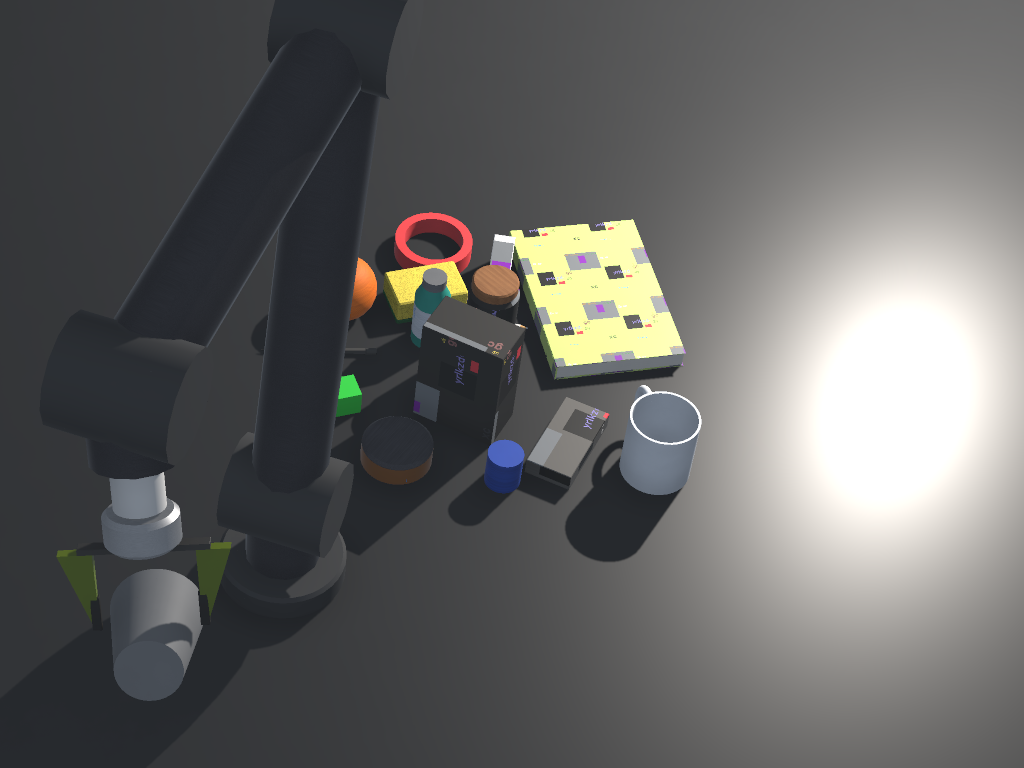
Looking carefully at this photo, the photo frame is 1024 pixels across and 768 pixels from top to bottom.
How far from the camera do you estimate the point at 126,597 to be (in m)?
2.263

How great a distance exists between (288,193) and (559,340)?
847 millimetres

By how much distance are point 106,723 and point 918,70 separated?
159.1 centimetres

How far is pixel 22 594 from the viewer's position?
269.1 centimetres

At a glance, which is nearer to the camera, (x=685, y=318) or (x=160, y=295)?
(x=160, y=295)

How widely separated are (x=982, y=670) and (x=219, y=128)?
1.246 metres

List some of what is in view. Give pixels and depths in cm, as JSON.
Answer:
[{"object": "can", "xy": [396, 450], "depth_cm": 284.7}]

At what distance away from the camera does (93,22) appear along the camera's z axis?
3.381 meters

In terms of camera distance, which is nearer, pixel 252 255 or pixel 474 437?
pixel 252 255

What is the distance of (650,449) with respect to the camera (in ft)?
9.303

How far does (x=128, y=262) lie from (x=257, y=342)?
21.1 cm

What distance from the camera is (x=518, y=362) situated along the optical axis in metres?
2.877

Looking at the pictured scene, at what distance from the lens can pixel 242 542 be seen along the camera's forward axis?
2729 mm

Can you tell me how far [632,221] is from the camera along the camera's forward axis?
10.437 feet

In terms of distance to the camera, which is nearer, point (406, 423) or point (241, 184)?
point (241, 184)

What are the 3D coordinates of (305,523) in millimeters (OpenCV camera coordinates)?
(-221, 149, 2601)

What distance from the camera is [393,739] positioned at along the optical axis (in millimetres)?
2610

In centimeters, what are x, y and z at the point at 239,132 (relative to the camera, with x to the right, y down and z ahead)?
(-24.9, -23.0, 222.2)
